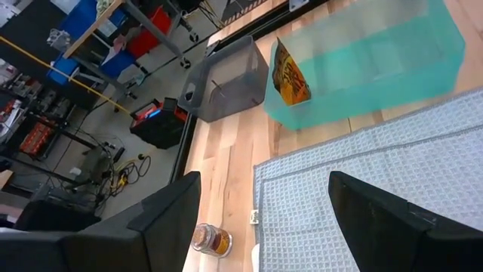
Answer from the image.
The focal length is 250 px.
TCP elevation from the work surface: 0.234 meters
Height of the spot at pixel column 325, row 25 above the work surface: 0.044 meters
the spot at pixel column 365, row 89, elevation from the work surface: 0.057 meters
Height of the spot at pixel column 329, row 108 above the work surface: 0.035 meters
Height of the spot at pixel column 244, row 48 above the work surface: 0.062 meters
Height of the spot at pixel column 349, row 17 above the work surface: 0.037 meters
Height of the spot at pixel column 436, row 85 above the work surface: 0.024 meters
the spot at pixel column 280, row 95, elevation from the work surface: 0.064 meters
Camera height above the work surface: 0.321 meters
